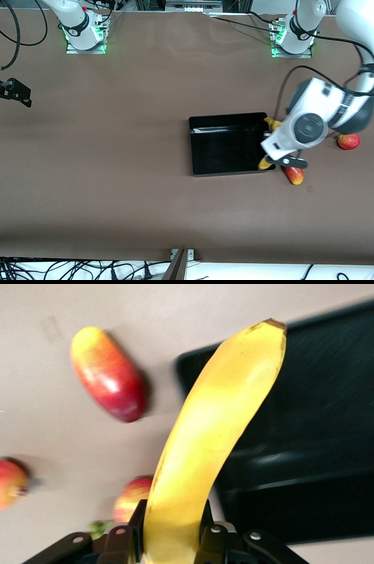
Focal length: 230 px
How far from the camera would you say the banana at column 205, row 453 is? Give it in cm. 11.2
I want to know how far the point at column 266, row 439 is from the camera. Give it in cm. 31.8
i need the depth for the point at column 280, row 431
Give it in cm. 31.1
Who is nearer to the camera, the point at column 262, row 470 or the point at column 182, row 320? point at column 182, row 320
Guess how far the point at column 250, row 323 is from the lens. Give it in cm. 26.1
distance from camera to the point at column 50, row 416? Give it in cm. 33.9
